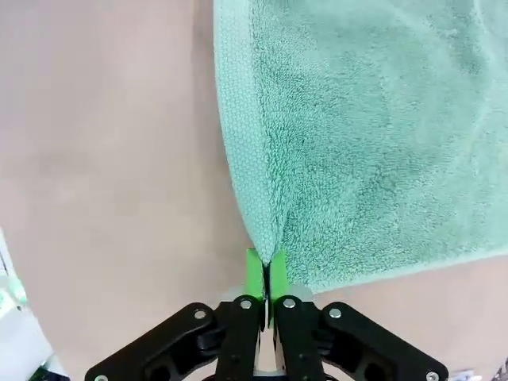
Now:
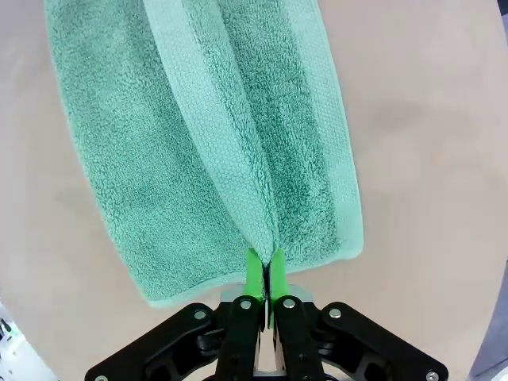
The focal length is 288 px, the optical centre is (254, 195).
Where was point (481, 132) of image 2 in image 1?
out of view
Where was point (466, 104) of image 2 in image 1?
out of view
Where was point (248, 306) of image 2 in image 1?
on the gripper
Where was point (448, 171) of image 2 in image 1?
out of view
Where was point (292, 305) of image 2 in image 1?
on the gripper
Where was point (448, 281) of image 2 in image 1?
out of view
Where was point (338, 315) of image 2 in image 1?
on the gripper
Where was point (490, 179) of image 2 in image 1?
out of view
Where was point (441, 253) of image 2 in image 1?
out of view
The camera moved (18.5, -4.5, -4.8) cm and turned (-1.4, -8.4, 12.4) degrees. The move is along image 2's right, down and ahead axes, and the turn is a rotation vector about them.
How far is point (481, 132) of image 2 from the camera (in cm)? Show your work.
Same point in image 1: out of view, so can't triangulate
Estimated depth ≈ 16.5 cm
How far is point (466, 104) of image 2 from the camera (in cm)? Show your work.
Same point in image 1: out of view, so can't triangulate
Estimated depth ≈ 16.0 cm
